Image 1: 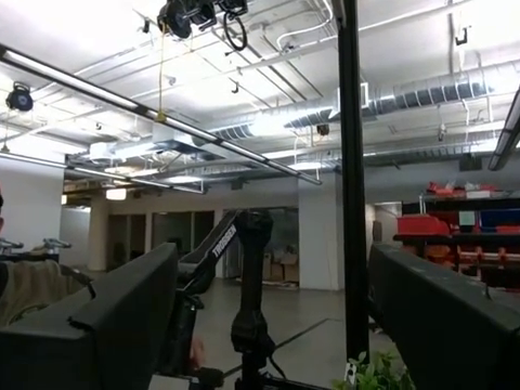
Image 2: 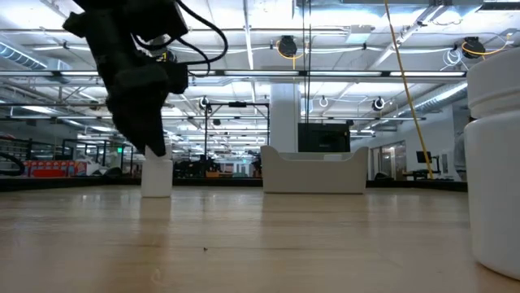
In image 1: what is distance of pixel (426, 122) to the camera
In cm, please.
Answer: 421 cm
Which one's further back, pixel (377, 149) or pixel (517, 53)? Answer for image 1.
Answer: Pixel (377, 149)
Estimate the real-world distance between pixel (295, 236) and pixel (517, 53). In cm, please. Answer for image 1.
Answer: 345 cm
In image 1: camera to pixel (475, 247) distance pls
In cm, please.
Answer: 217 cm
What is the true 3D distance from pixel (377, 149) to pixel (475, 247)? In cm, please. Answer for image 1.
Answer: 271 cm
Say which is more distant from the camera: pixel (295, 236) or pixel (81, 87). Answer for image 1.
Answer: Pixel (295, 236)
